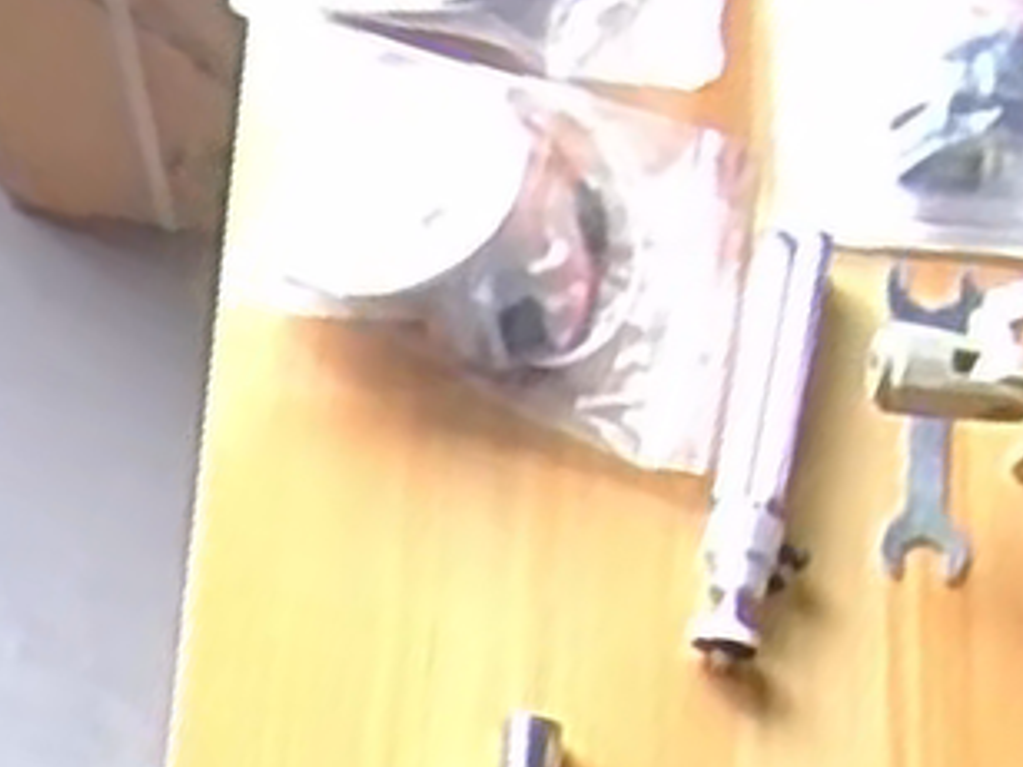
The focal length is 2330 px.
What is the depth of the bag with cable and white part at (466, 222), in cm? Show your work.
Edges: (244, 178), (735, 308)
True size: about 15.6 cm
Apparent size = sqrt((735 - 244)^2 + (308 - 178)^2) = 508 px
Distance from the camera = focal length * true size / apparent size = 2330 * 15.6 / 508 = 71.6 cm
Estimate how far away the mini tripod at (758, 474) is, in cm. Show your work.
Edges: (787, 229), (733, 666)
True size: about 13.3 cm
Apparent size = sqrt((787 - 733)^2 + (666 - 229)^2) = 440 px
Distance from the camera = focal length * true size / apparent size = 2330 * 13.3 / 440 = 70.4 cm
